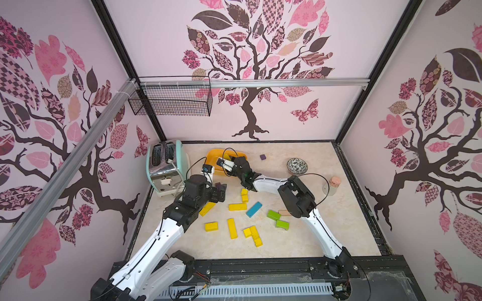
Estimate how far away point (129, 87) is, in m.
0.842
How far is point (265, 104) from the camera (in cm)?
107.3
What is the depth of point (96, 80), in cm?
69.3
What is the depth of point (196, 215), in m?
0.574
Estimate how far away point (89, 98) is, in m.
0.662
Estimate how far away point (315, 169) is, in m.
1.094
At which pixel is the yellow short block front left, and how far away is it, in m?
(214, 226), 0.857 m
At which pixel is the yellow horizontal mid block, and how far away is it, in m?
(232, 207), 0.932 m
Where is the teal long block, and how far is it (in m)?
(250, 213), 0.914 m
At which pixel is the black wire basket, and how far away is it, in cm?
(196, 102), 83.8 cm
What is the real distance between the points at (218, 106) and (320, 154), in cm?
70.7
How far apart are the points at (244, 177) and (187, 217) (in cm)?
35.7
